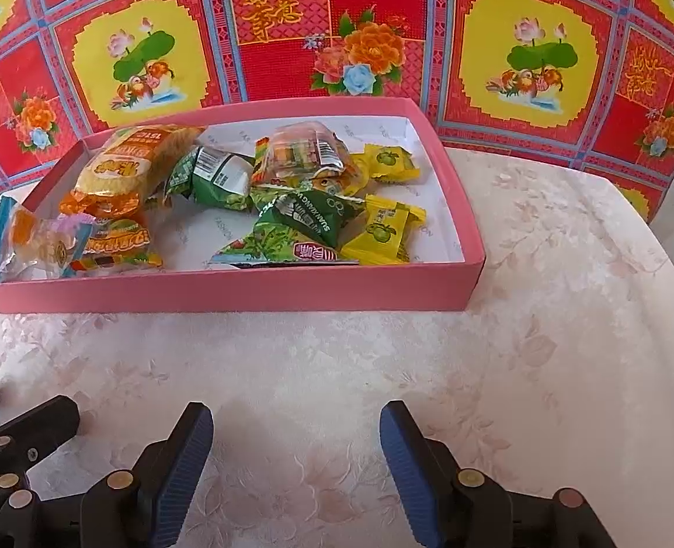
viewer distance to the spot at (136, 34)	19.2 cm
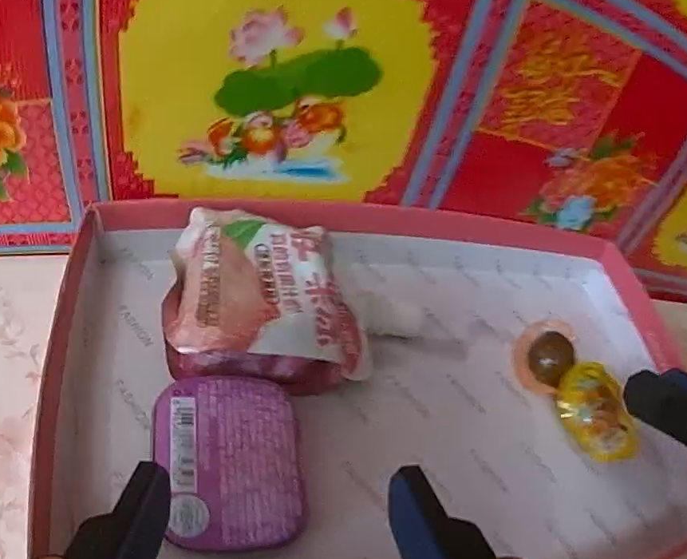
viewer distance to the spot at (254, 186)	20.1 cm
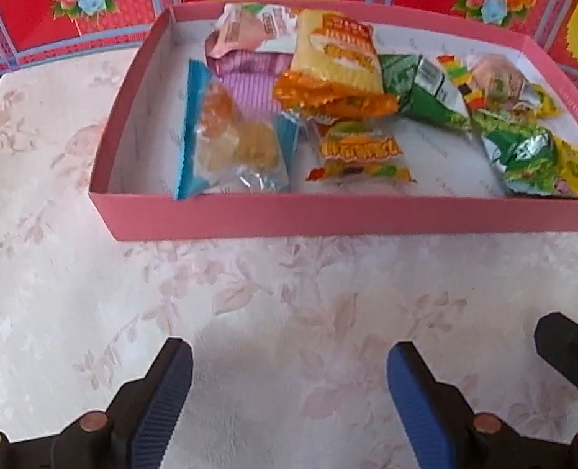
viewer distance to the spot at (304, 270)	14.9 cm
